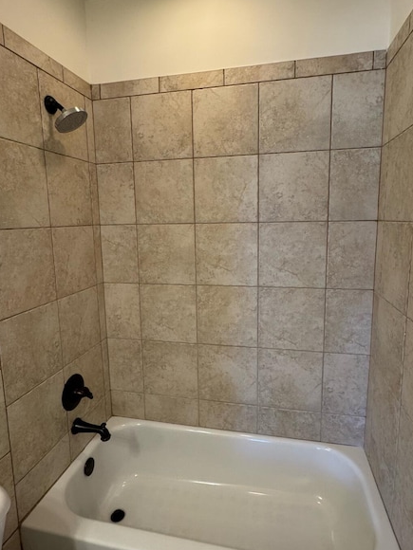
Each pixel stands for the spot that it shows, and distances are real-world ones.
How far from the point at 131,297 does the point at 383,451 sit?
1.34m

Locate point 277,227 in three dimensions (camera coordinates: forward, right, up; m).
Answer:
(1.58, 0.34, 0.23)

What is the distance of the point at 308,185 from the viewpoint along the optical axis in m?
1.52

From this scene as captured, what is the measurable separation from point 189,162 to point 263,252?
571 mm

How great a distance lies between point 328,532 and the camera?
1.54m

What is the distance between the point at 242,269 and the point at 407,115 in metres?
0.90

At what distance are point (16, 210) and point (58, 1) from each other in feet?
3.22

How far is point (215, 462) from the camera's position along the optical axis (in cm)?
185

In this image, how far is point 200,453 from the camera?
1861mm

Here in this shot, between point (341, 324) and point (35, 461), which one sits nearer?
point (35, 461)

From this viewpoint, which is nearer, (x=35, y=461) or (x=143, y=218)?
(x=35, y=461)

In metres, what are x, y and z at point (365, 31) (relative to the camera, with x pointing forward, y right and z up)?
(1.37, 0.67, 1.03)

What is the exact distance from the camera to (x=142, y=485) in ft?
6.08

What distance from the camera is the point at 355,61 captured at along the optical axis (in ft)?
4.56

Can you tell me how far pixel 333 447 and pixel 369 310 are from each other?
0.71 metres

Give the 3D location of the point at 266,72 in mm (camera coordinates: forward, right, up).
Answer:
(1475, 271, 920)

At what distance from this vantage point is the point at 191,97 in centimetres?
156

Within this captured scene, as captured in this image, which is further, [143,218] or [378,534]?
[143,218]

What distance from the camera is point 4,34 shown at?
1.14 metres

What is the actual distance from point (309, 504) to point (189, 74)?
2.17 metres

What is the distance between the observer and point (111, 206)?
175cm
